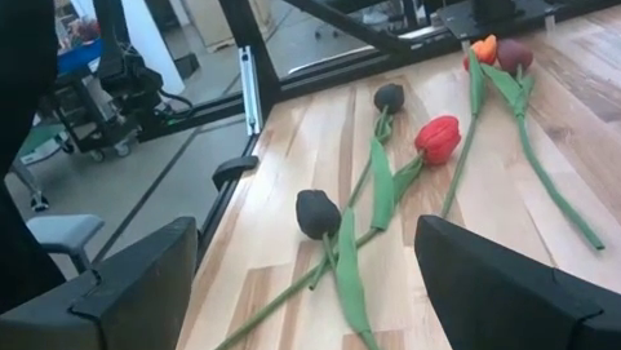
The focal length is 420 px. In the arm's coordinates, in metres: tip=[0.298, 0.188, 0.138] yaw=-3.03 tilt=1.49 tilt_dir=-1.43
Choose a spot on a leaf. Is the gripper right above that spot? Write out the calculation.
Leaf: at (382, 175)
Going straight down, the gripper lands: below the picture
Gap right in the picture ≈ 0.051 m
Gap up in the picture ≈ 0.241 m
Picture right, in the arm's axes = (cos(yaw), sin(yaw)) = (cos(-3.03), sin(-3.03)) = (-0.994, -0.111)
Picture up, in the arm's axes = (-sin(yaw), cos(yaw)) = (0.111, -0.994)
Move = gap right × picture right + gap up × picture up = 0.051 × (-0.994, -0.111) + 0.241 × (0.111, -0.994) = (-0.024, -0.245) m
New position = tip + move = (0.298, 0.188) + (-0.024, -0.245) = (0.274, -0.057) m
Distance to move = √((-0.024)² + (-0.245)²) = 0.246 m
Lined up (within 0.02 m)? 0.246 ≥ 0.02, so no
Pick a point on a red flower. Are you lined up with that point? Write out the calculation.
Red flower: at (439, 136)
Going straight down, the gripper lands: below the picture
Gap right in the picture ≈ 0.112 m
Gap up in the picture ≈ 0.261 m
Picture right, in the arm's axes = (cos(yaw), sin(yaw)) = (cos(-3.03), sin(-3.03)) = (-0.994, -0.111)
Picture up, in the arm's axes = (-sin(yaw), cos(yaw)) = (0.111, -0.994)
Move = gap right × picture right + gap up × picture up = 0.112 × (-0.994, -0.111) + 0.261 × (0.111, -0.994) = (-0.082, -0.272) m
New position = tip + move = (0.298, 0.188) + (-0.082, -0.272) = (0.216, -0.084) m
Distance to move = √((-0.082)² + (-0.272)²) = 0.284 m
Lined up (within 0.02 m)? 0.284 ≥ 0.02, so no
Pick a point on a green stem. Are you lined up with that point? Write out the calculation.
Green stem: at (548, 184)
Going straight down, the gripper lands: below the picture
Gap right in the picture ≈ 0.162 m
Gap up in the picture ≈ 0.185 m
Picture right, in the arm's axes = (cos(yaw), sin(yaw)) = (cos(-3.03), sin(-3.03)) = (-0.994, -0.111)
Picture up, in the arm's axes = (-sin(yaw), cos(yaw)) = (0.111, -0.994)
Move = gap right × picture right + gap up × picture up = 0.162 × (-0.994, -0.111) + 0.185 × (0.111, -0.994) = (-0.140, -0.202) m
New position = tip + move = (0.298, 0.188) + (-0.140, -0.202) = (0.158, -0.014) m
Distance to move = √((-0.140)² + (-0.202)²) = 0.246 m
Lined up (within 0.02 m)? 0.246 ≥ 0.02, so no
